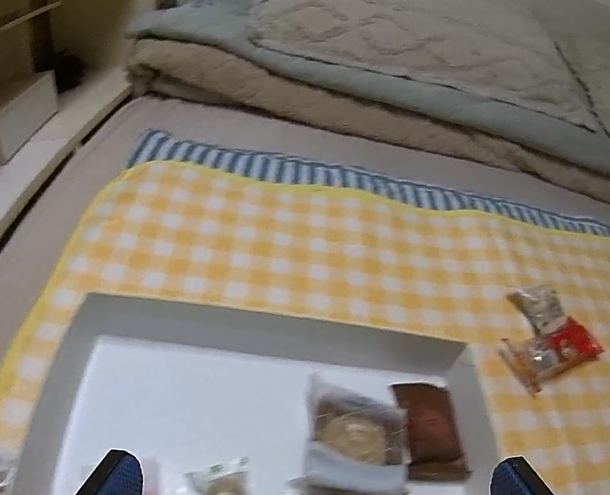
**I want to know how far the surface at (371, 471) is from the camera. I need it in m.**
0.236m

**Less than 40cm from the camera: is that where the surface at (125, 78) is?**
No

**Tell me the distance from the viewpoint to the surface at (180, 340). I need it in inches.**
12.7in

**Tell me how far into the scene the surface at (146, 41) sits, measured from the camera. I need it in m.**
0.643m

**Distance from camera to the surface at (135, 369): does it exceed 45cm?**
No

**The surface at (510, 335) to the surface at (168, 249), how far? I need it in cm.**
35.2cm

